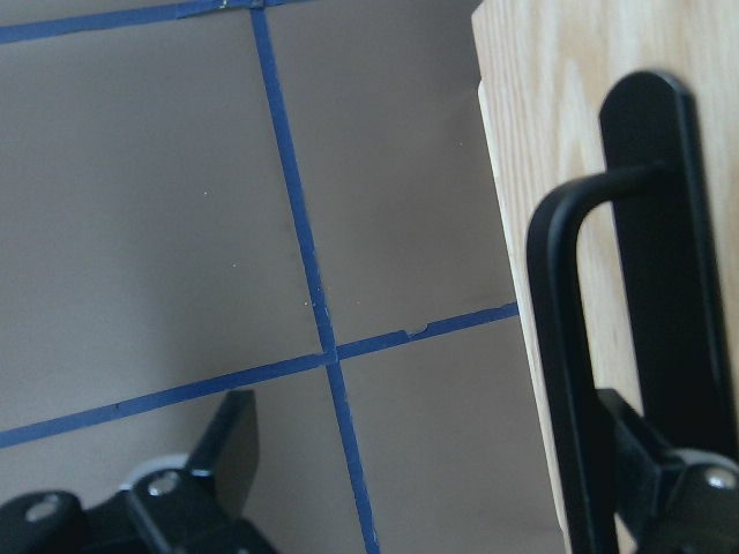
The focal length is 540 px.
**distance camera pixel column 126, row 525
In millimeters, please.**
I'd say 94 millimeters.

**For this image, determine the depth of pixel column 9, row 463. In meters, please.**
Around 0.329 meters.

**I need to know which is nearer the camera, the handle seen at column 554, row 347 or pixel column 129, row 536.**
The closer one is pixel column 129, row 536.

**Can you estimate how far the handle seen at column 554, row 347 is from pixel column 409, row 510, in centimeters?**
Roughly 29.0 centimeters.

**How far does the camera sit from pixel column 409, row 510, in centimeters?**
It's roughly 37.9 centimeters from the lens.

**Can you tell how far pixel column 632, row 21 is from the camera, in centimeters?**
It's about 18.2 centimeters away.

